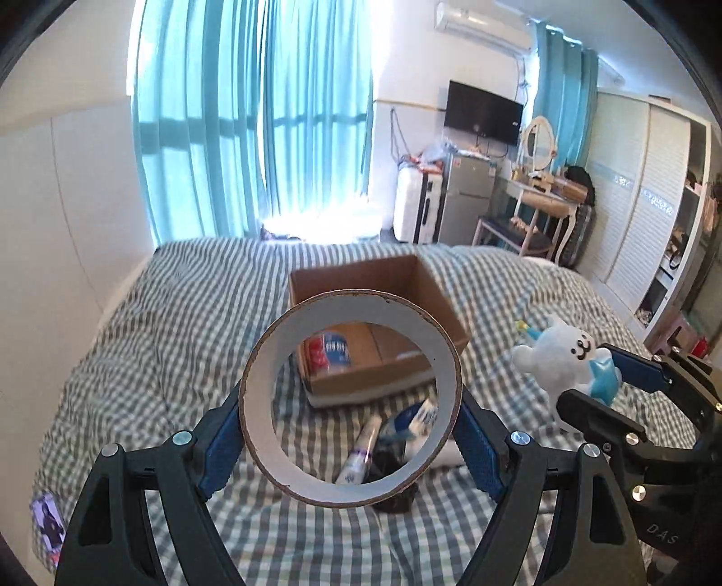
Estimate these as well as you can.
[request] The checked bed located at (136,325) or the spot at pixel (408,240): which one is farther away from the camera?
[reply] the spot at pixel (408,240)
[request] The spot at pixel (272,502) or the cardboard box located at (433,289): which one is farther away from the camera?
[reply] the cardboard box located at (433,289)
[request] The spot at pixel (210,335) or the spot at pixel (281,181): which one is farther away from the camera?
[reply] the spot at pixel (281,181)
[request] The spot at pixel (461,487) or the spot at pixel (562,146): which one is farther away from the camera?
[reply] the spot at pixel (562,146)
